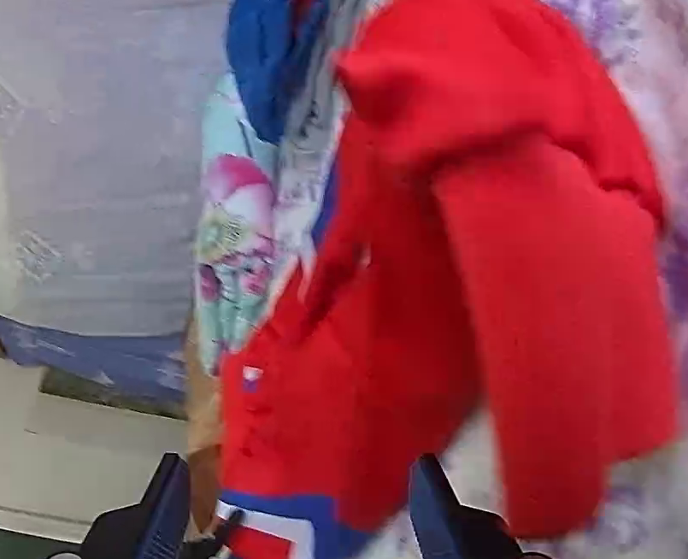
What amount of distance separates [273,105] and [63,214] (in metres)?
0.852

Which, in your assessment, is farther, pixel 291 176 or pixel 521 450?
pixel 291 176

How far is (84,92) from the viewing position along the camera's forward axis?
898 millimetres

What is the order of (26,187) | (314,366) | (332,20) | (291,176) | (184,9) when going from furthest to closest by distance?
(26,187) → (184,9) → (291,176) → (332,20) → (314,366)

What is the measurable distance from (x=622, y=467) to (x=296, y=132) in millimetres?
490

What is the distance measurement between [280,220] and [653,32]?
63.9 centimetres

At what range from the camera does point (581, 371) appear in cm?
9.5

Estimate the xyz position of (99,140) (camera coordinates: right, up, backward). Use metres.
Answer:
(-0.500, 0.301, -0.990)

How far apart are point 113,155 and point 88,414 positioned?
53.18 inches

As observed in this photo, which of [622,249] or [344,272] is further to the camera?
[344,272]

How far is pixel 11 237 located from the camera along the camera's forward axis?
1.146 meters

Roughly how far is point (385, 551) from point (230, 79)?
0.874m

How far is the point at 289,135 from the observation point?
54.2 centimetres

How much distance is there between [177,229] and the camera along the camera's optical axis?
1.217m

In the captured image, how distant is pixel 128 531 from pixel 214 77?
0.959 meters

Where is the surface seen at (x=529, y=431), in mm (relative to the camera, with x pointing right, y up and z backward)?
(38, -30, -100)

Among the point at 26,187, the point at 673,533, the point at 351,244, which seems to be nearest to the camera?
the point at 673,533

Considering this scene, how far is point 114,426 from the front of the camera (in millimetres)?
1951

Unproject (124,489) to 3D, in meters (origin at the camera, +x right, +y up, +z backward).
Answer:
(-0.858, -0.814, -1.821)

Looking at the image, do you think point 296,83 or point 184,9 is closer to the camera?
point 296,83

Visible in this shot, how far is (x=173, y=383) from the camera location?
183.8cm

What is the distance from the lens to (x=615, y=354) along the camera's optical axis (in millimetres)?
93

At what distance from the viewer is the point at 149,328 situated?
4.894ft
